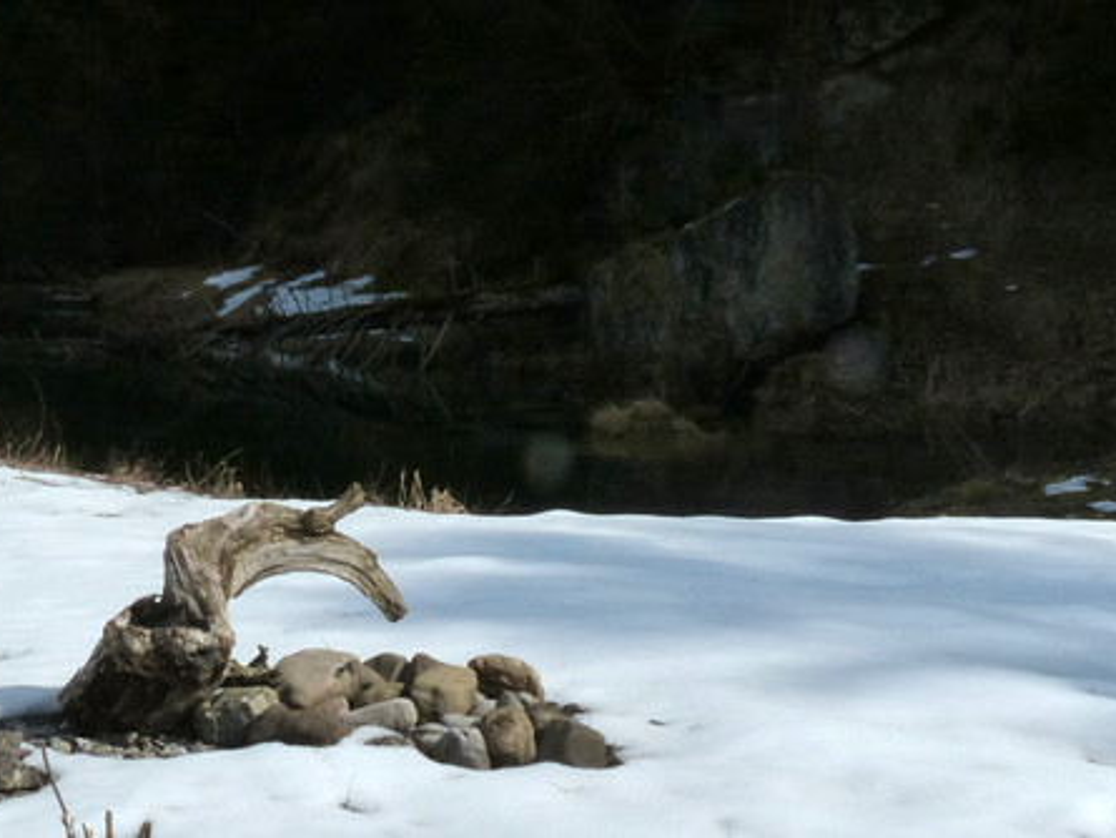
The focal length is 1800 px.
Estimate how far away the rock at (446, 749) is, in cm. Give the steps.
Edge pixels: (412, 739), (487, 751)
Actual size: about 13.2 cm
Apparent size = sqrt((487 - 412)^2 + (751 - 739)^2) = 76 px
Distance from the camera = focal length * actual size / apparent size = 1800 * 13.2 / 76 = 312.6 cm
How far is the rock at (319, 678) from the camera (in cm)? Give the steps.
Edge pixels: (274, 678), (363, 678)
Actual size: about 17.0 cm
Apparent size = 363 - 274 = 89 px
Distance from the camera = focal length * actual size / apparent size = 1800 * 17.0 / 89 = 343.8 cm
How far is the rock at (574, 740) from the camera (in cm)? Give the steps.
Edge pixels: (537, 739), (615, 747)
Actual size: about 13.7 cm
Apparent size = sqrt((615 - 537)^2 + (747 - 739)^2) = 78 px
Distance from the camera = focal length * actual size / apparent size = 1800 * 13.7 / 78 = 316.2 cm
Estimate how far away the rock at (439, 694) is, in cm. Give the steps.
Edge pixels: (408, 691), (480, 691)
Actual size: about 13.7 cm
Apparent size = 480 - 408 = 72 px
Distance from the camera = focal length * actual size / apparent size = 1800 * 13.7 / 72 = 342.5 cm
